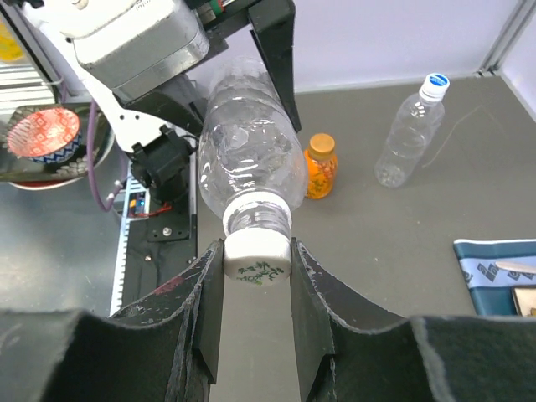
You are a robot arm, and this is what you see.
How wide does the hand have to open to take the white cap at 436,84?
Just about 1.2 in.

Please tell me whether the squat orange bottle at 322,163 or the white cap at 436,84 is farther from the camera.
It's the squat orange bottle.

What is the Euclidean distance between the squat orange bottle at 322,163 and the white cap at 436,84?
My estimate is 7.4 in.

